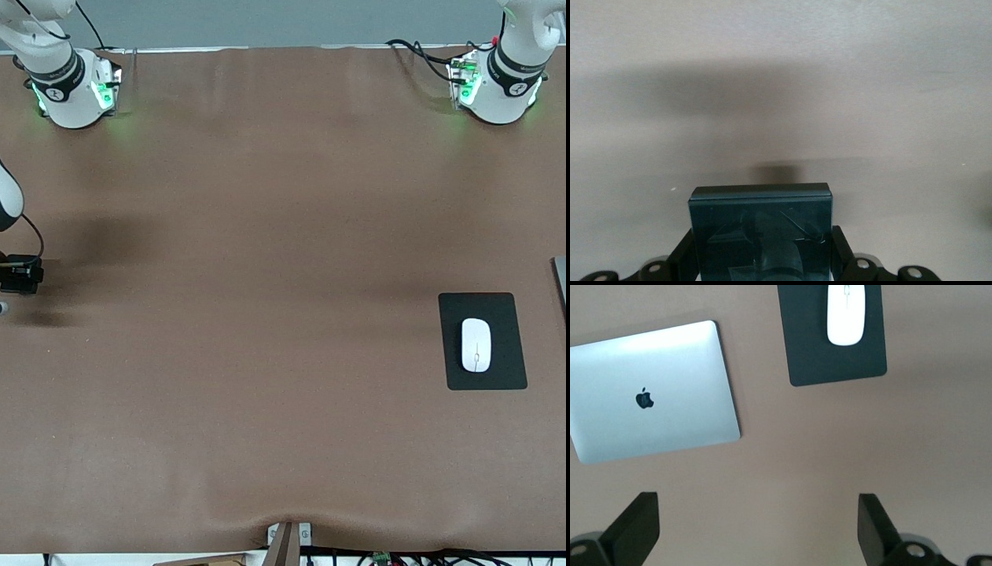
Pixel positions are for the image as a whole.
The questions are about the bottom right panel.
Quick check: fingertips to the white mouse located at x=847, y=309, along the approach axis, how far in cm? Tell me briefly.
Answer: Around 37.4 cm to go.
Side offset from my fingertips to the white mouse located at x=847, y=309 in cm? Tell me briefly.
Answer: About 11.4 cm right, I think.
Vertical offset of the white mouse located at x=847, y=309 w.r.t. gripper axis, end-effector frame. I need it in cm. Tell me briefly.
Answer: About 14.2 cm up.
